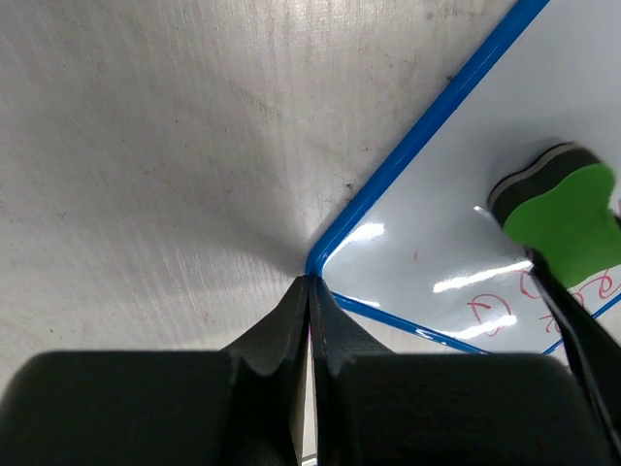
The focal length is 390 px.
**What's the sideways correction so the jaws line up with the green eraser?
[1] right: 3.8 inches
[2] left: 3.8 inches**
[1]

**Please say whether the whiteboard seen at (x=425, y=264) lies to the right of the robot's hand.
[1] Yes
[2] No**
[1]

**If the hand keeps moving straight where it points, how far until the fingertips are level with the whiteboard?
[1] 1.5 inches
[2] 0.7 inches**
[2]

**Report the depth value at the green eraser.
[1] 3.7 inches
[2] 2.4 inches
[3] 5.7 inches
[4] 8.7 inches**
[3]

